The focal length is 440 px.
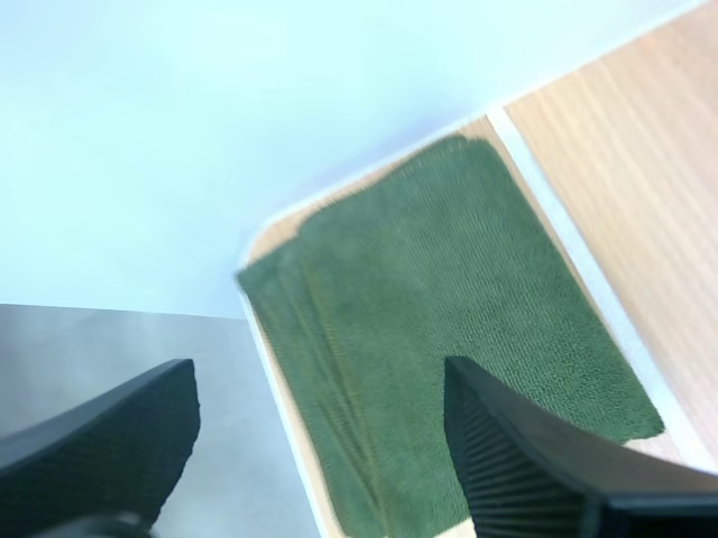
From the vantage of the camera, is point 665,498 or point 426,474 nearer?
point 665,498

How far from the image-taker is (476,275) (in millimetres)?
271

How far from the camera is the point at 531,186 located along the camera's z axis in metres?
0.272

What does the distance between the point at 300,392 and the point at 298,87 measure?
0.580ft

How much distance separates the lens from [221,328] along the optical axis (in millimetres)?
1088

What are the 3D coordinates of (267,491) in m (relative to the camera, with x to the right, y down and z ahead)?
(-0.230, 0.519, 0.999)

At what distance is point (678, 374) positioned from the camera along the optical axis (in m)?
0.237

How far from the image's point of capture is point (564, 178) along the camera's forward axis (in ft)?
0.878

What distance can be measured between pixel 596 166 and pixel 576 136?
0.076ft

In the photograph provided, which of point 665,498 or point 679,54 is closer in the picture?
point 665,498

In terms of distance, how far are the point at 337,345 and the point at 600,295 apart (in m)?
0.159

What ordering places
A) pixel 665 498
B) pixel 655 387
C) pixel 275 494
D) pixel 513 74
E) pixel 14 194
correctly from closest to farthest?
pixel 665 498, pixel 14 194, pixel 655 387, pixel 513 74, pixel 275 494

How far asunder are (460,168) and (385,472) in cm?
19.1

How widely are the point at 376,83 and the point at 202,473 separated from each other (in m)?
1.103

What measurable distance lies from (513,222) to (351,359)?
13.1 centimetres

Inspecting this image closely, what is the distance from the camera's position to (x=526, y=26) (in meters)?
0.228

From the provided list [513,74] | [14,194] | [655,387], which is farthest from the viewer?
[513,74]

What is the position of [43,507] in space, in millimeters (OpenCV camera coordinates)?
(-48, 35, 64)

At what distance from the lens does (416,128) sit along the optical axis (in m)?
0.280

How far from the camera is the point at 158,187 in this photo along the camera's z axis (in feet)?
0.735

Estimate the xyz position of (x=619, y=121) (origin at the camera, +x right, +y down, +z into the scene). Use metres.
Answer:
(0.155, -0.089, 0.265)

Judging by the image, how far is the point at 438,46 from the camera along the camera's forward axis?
21.4 centimetres

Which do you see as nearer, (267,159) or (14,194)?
(14,194)
